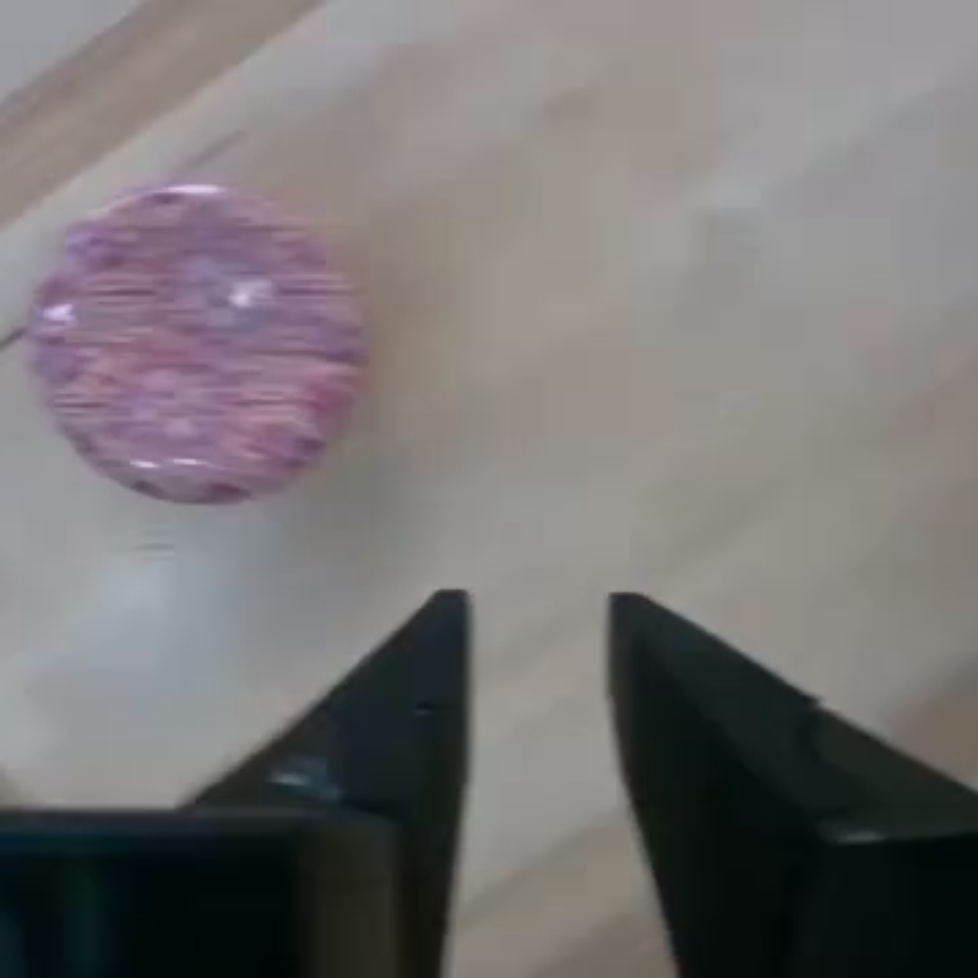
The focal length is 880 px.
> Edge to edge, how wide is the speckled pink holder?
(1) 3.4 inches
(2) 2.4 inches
2
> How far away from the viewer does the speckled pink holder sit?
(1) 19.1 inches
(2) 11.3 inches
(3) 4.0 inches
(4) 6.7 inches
4
